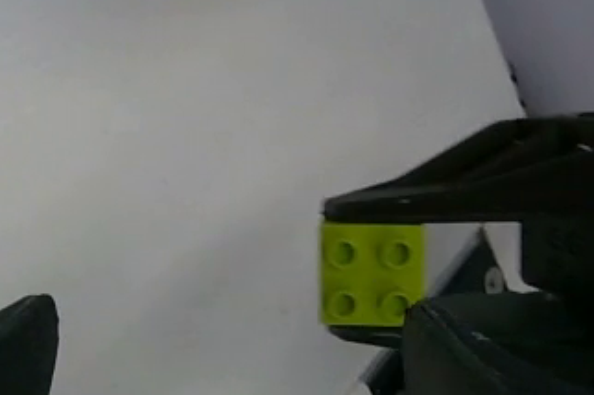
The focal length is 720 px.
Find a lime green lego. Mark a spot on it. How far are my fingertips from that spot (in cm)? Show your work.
Where the fingertips would meet: at (224, 313), depth ~ 14.9 cm
Lime green lego: at (371, 264), depth ~ 21.5 cm
Forward = object depth - fingertip depth = 21.5 - 14.9 = 6.6 cm
Right of the fingertips ~ 4.1 cm
Down from the fingertips ~ -0.7 cm
Straight-line distance = sqrt(forward**2 + right**2 + down**2) = sqrt(6.6**2 + 4.1**2 + (-0.7)**2) = 7.8 cm
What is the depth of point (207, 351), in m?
0.47
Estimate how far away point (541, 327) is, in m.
0.22
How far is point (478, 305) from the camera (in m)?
0.24
